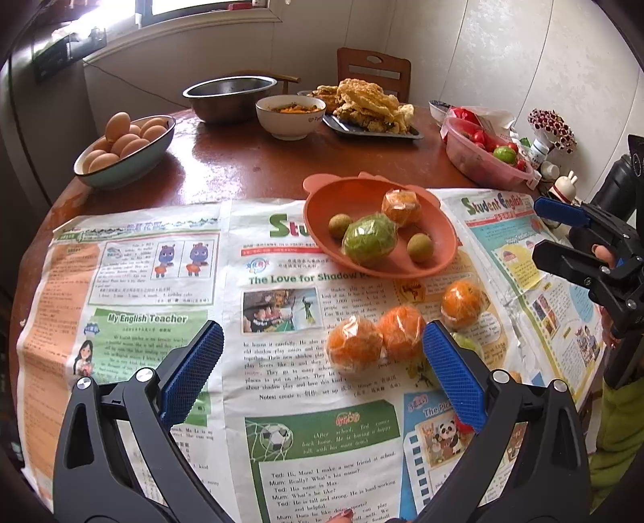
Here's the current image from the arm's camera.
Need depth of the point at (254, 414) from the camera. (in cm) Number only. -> 13.6
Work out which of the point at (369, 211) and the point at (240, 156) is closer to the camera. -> point at (369, 211)
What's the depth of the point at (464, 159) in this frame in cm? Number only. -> 36.3
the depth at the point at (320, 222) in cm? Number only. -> 23.7
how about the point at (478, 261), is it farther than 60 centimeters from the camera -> No.
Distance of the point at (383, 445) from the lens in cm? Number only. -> 13.1
